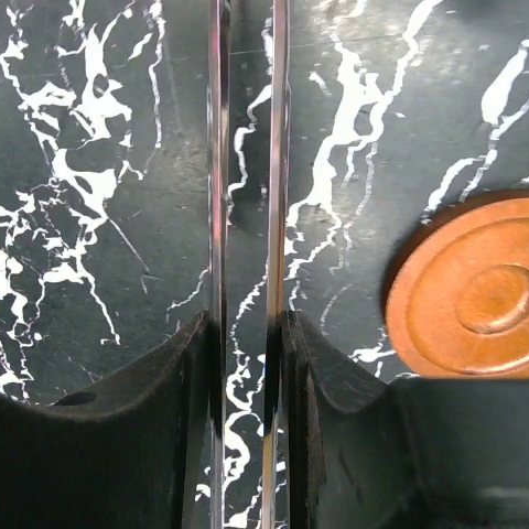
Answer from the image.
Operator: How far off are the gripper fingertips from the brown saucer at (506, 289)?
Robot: roughly 0.137 meters
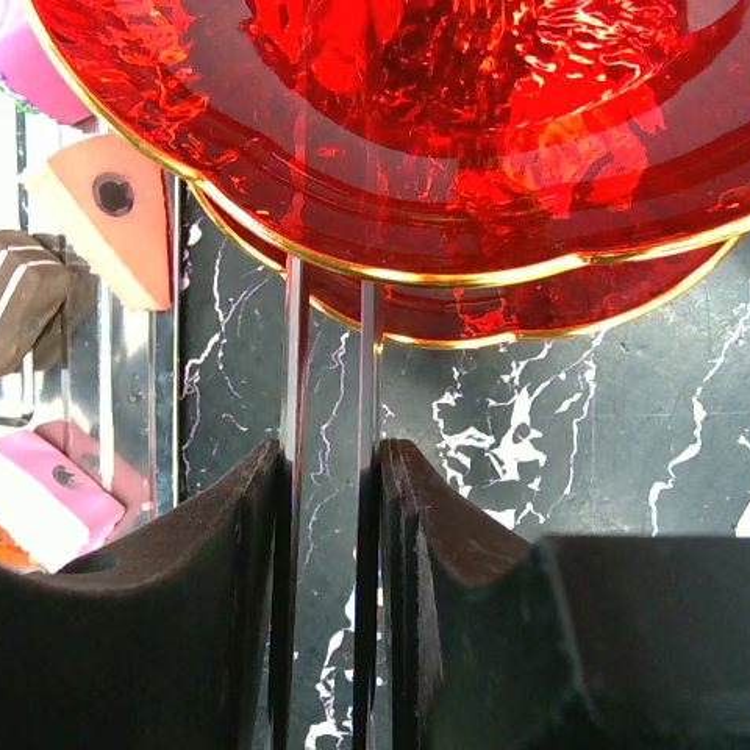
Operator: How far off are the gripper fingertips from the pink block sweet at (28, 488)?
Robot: roughly 0.199 meters
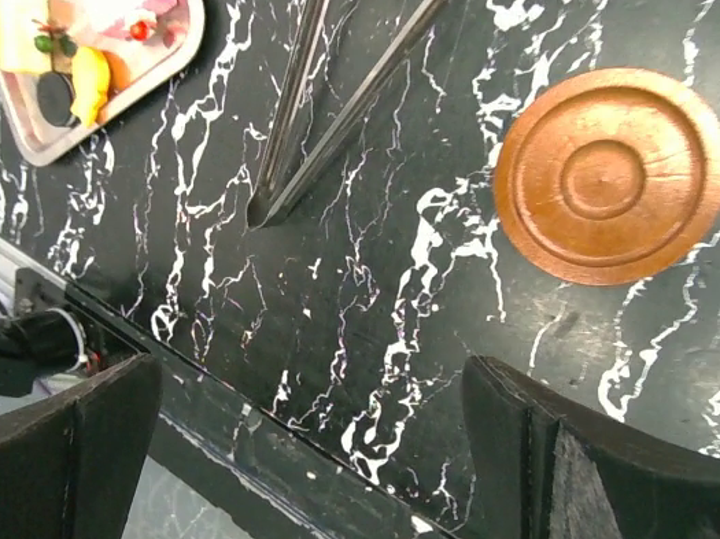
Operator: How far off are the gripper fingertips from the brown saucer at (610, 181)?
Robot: roughly 0.211 meters
